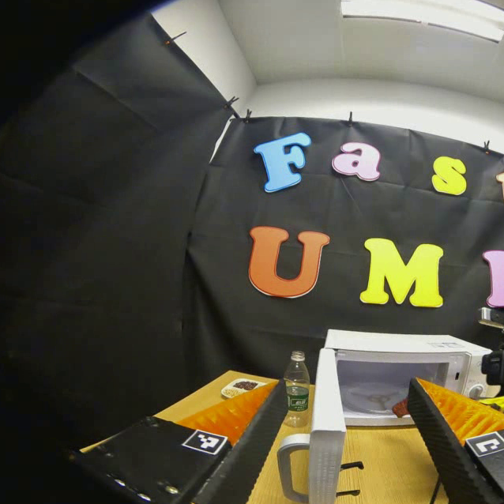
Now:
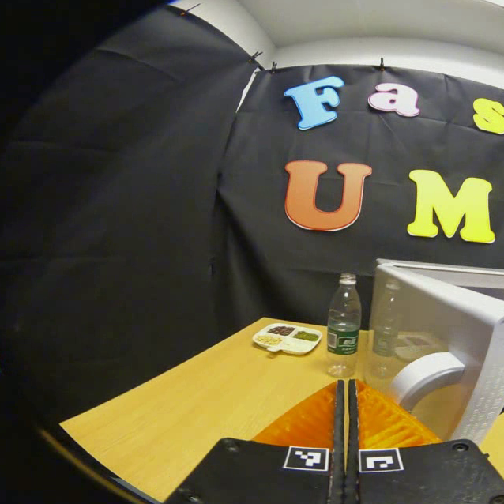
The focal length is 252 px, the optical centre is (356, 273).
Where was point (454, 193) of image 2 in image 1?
[406, 260]
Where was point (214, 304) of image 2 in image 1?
[184, 356]
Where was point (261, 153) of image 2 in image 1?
[229, 214]
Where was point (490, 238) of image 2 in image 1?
[439, 303]
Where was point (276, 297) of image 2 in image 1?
[239, 353]
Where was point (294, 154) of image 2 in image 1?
[259, 218]
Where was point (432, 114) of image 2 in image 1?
[392, 177]
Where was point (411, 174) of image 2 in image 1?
[367, 242]
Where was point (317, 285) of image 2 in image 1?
[277, 346]
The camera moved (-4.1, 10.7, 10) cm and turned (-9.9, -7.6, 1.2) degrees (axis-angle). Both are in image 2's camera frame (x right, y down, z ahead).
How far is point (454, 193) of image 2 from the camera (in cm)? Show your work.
In image 1: (406, 260)
Lens distortion: too large to triangulate
Depth by eye ≈ 89.1 cm
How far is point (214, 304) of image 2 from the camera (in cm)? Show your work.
In image 1: (184, 356)
Lens distortion: too large to triangulate
Depth by eye ≈ 78.5 cm
